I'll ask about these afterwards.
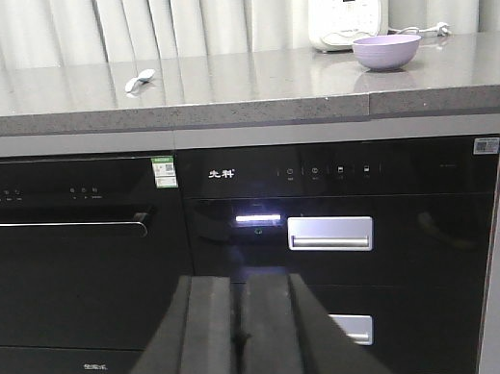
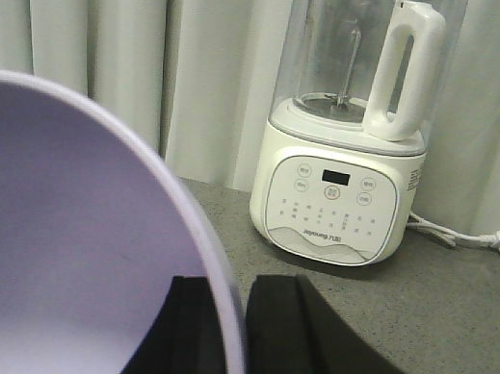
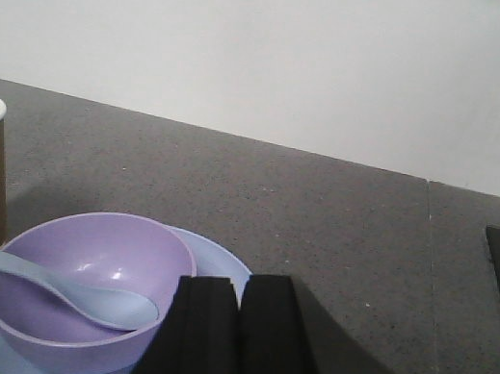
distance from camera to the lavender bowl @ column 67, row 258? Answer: about 360 millimeters
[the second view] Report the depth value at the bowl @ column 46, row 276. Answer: about 161 millimeters
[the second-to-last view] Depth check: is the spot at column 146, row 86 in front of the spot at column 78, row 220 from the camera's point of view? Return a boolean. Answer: false
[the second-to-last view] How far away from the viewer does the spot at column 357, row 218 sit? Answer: about 555 millimeters
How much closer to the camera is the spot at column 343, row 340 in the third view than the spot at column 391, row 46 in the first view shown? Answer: 829 millimeters
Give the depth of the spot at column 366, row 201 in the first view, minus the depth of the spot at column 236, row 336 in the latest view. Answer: 825 millimeters
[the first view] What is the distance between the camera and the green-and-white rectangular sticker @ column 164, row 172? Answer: about 944 millimeters
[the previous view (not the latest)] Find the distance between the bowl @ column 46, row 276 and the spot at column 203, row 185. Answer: about 628 millimeters
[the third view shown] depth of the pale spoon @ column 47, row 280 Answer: about 313 millimeters
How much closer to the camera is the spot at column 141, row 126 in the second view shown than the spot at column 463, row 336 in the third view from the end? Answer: 224 millimeters
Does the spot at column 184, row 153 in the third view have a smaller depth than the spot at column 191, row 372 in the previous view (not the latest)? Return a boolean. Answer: false
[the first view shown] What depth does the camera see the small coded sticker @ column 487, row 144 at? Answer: about 841 millimeters
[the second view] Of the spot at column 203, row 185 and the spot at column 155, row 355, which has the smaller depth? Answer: the spot at column 155, row 355
